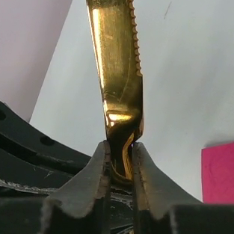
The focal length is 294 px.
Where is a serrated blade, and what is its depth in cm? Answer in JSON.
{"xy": [115, 54], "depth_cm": 11.6}
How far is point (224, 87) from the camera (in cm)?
35.2
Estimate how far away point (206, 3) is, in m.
0.38
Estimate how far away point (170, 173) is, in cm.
39.2
